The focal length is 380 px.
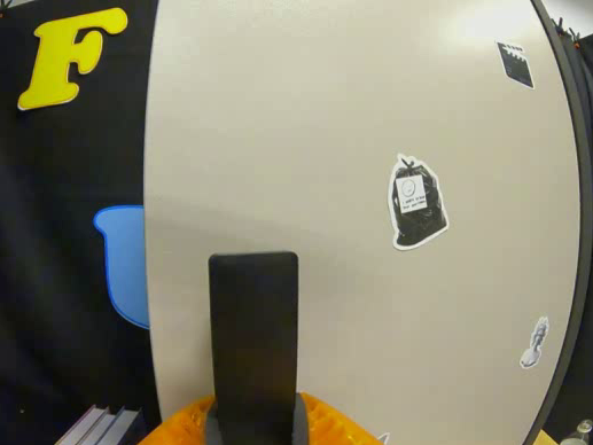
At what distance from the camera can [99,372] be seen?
69.2 centimetres

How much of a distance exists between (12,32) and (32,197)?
0.565 meters

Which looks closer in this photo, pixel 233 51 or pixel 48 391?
pixel 233 51

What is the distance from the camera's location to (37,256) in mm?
686

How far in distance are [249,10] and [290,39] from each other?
0.028 metres

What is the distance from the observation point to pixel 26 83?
26.75 inches

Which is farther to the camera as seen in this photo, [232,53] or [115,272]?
[115,272]

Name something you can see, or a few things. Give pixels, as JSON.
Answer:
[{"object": "dark bag-shaped sticker", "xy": [418, 203]}]

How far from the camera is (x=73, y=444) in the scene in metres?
0.364

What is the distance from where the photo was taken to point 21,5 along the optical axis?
26.28 inches

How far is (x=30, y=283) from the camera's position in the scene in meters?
0.678

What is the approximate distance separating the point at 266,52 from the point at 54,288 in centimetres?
77.4

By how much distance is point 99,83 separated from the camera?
2.301 ft

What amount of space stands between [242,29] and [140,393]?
831mm

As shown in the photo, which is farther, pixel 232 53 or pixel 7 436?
pixel 7 436

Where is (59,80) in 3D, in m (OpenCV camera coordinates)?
(-0.538, -0.391, 0.690)

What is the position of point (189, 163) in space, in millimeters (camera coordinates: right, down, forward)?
(-46, -30, 158)

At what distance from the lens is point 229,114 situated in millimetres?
165
